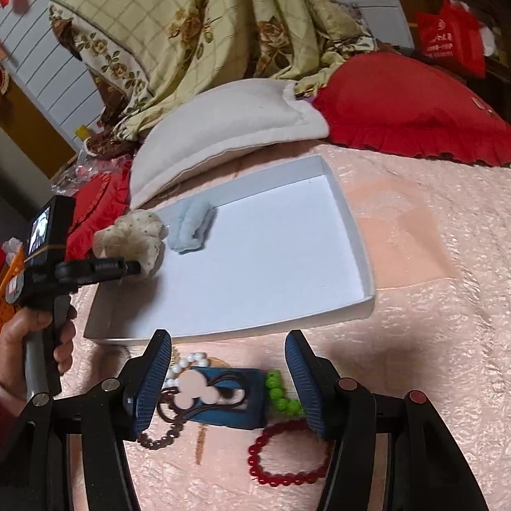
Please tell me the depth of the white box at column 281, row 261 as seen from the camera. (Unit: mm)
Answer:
253
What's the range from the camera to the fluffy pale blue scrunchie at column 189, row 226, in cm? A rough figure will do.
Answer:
31
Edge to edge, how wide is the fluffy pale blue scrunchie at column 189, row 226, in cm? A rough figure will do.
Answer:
5
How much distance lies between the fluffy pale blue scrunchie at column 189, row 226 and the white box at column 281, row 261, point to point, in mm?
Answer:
126
